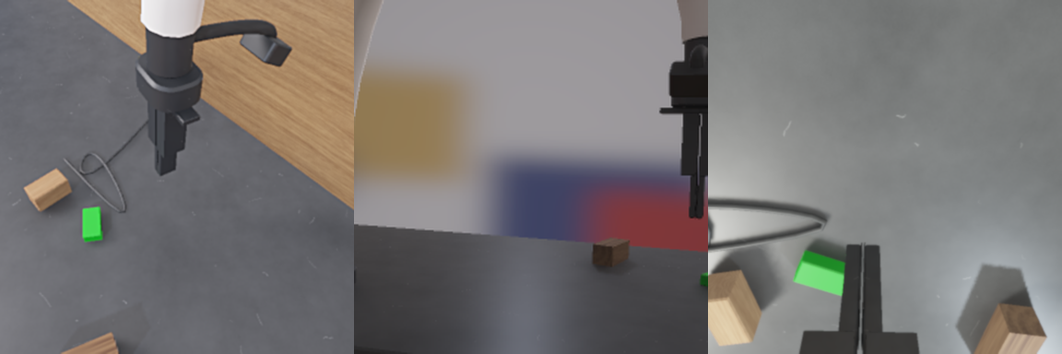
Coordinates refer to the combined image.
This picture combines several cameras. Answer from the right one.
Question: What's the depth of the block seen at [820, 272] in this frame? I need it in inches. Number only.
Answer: 11.3

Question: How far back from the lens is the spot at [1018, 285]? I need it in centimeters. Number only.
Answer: 32.0

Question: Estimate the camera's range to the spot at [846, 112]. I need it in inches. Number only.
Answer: 9.4

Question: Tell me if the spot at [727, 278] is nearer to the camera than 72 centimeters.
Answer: yes

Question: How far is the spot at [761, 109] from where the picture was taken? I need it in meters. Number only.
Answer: 0.235

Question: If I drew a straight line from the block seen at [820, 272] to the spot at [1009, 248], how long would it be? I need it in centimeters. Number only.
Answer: 15.5

